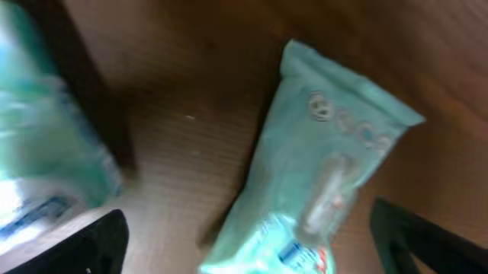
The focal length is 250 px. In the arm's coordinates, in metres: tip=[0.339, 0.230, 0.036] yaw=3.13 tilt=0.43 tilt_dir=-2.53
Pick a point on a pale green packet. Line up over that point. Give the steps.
Pale green packet: at (328, 175)
Going straight down, the gripper lands at: (212, 185)
Offset right in the image ≈ 0.048 m
Offset up in the image ≈ 0.012 m
Image right, in the arm's axes = (cos(yaw), sin(yaw)) = (cos(3.13), sin(3.13)) = (-1.000, 0.012)
Image up, in the arm's axes = (-sin(yaw), cos(yaw)) = (-0.012, -1.000)
Move = offset right * image right + offset up * image up = 0.048 * (-1.000, 0.012) + 0.012 * (-0.012, -1.000) = (-0.048, -0.011) m
Target = tip + move = (0.339, 0.230) + (-0.048, -0.011) = (0.291, 0.219) m
Length of the move = sqrt((-0.048)^2 + (-0.011)^2) = 0.049 m
Lined up to begin with (within 0.02 m)? 0.049 >= 0.02, so no
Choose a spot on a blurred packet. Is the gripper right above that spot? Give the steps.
Blurred packet: at (42, 152)
Going straight down, the gripper lands at: (212, 185)
Offset right in the image ≈ -0.064 m
Offset up in the image ≈ 0.030 m
Image right, in the arm's axes = (cos(yaw), sin(yaw)) = (cos(3.13), sin(3.13)) = (-1.000, 0.012)
Image up, in the arm's axes = (-sin(yaw), cos(yaw)) = (-0.012, -1.000)
Move = offset right * image right + offset up * image up = -0.064 * (-1.000, 0.012) + 0.030 * (-0.012, -1.000) = (0.064, -0.031) m
Target = tip + move = (0.339, 0.230) + (0.064, -0.031) = (0.403, 0.199) m
Length of the move = sqrt(0.064^2 + (-0.031)^2) = 0.071 m
Lined up (within 0.02 m)? 0.071 >= 0.02, so no
